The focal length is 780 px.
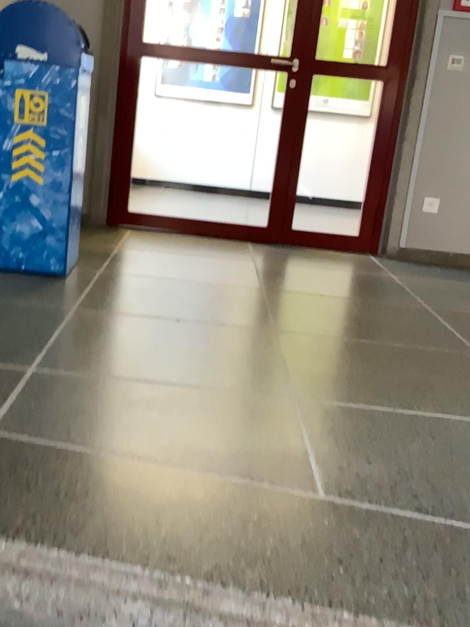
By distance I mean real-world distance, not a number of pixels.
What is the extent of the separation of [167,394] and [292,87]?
9.54 feet

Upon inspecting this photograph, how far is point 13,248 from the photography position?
3138 mm

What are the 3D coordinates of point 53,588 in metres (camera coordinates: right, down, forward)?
(-0.32, 0.48, 1.38)

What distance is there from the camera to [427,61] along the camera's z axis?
4.50 m

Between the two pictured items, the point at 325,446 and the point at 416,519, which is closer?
the point at 416,519

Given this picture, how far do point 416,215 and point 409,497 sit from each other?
10.8ft

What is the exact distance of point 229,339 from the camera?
2603 millimetres

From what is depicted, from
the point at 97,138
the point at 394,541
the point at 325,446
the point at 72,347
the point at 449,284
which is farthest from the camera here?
the point at 97,138

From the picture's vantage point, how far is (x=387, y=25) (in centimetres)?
455

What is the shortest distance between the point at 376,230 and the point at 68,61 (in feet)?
7.64

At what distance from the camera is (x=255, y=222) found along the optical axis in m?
4.89

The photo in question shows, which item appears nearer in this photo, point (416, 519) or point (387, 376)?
point (416, 519)

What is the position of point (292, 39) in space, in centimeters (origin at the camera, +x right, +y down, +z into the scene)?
(33, -158, 449)

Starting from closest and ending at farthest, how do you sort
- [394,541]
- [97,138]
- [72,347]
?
[394,541], [72,347], [97,138]

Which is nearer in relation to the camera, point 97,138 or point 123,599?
point 123,599

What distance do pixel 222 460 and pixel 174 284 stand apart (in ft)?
5.37

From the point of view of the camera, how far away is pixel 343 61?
4701mm

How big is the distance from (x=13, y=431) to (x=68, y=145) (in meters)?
1.73

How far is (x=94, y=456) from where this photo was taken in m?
1.66

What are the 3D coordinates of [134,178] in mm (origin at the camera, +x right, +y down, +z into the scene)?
(-614, -826, 4742)

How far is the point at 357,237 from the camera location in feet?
15.7

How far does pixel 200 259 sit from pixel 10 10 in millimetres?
1492

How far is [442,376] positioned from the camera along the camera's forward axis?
2517mm
